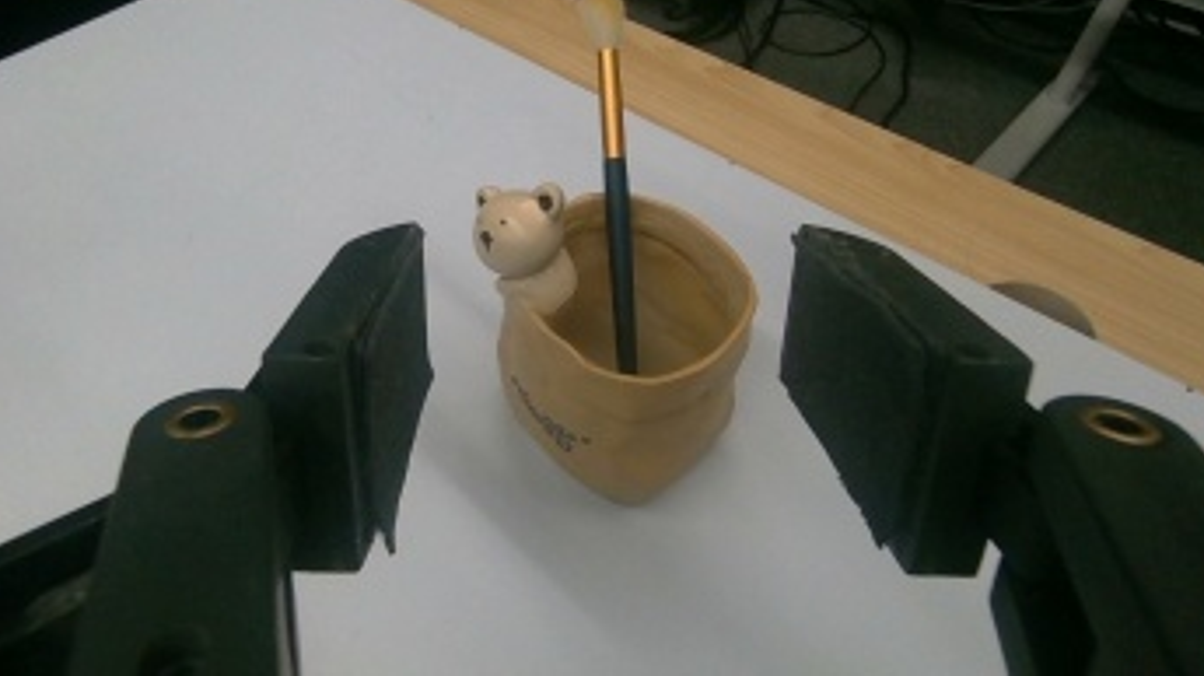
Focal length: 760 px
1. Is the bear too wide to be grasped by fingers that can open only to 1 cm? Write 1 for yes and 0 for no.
1
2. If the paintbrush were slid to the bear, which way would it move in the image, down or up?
Down
